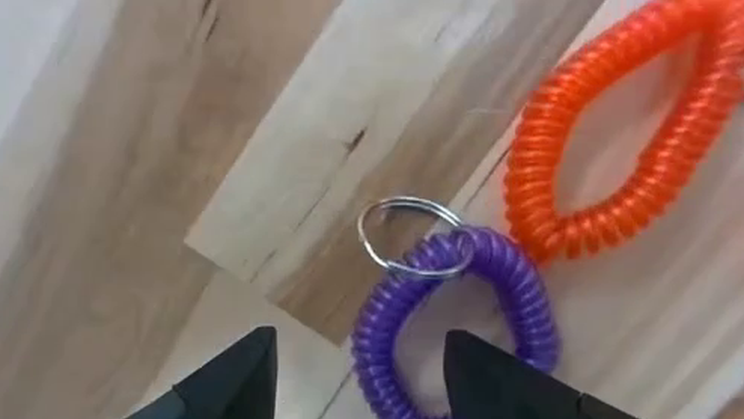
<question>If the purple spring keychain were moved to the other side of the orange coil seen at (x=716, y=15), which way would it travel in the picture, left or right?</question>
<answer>right</answer>
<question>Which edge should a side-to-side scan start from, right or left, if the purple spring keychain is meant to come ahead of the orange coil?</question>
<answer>left</answer>
